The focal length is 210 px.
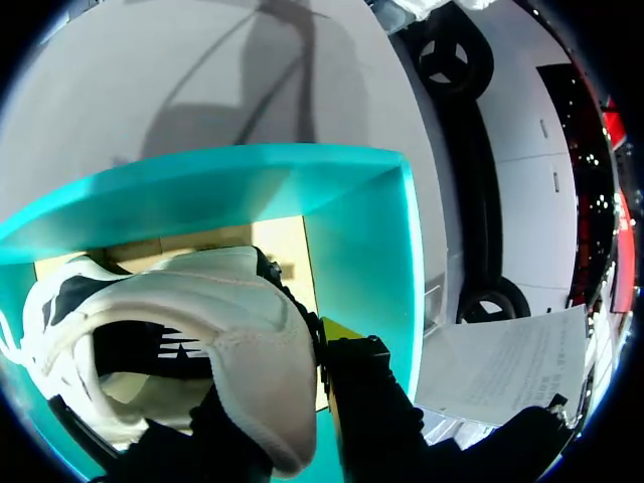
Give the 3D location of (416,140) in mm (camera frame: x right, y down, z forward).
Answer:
(178, -177, 316)

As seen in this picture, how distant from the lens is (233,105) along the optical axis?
0.618ft

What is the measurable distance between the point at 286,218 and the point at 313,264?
0.053m

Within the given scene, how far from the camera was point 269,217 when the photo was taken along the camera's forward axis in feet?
0.630

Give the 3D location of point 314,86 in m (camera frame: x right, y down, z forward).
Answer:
(-0.001, -0.206, 0.230)

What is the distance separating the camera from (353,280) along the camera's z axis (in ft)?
0.510

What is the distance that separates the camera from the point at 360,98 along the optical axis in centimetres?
26.2

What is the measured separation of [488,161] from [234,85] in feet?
6.475

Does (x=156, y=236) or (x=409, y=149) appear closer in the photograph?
(x=156, y=236)

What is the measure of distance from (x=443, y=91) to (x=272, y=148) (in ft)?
7.885

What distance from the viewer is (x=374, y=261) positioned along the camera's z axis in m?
0.131

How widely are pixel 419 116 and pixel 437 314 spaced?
38.8cm

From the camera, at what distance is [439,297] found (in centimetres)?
34.8

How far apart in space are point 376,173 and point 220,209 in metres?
0.094

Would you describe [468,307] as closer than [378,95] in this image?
No

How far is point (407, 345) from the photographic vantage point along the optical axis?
0.112m

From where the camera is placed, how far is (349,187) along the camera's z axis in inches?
5.20

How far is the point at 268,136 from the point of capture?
0.207 metres

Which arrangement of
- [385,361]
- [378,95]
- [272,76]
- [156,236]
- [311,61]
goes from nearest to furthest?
[385,361], [156,236], [272,76], [311,61], [378,95]

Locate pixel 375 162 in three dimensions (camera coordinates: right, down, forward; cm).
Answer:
(2.8, -3.6, 9.1)

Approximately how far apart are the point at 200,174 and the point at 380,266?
0.108 m

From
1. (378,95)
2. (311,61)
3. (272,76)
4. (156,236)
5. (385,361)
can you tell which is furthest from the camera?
(378,95)

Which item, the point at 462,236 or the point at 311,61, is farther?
the point at 462,236
